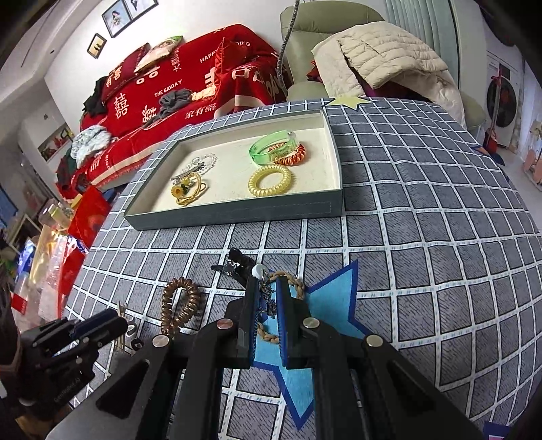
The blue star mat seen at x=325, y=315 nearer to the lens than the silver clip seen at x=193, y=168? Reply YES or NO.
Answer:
YES
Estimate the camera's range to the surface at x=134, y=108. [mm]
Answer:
1436 millimetres
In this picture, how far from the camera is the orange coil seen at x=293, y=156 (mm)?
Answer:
260 millimetres
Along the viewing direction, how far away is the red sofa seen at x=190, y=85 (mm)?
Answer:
1280 millimetres
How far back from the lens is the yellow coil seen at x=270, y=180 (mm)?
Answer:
257 millimetres
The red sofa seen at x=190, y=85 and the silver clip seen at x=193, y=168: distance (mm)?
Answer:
1505 millimetres
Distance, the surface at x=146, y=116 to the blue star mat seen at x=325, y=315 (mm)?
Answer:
2060 millimetres
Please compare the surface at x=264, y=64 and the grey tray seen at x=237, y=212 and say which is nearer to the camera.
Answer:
the grey tray seen at x=237, y=212
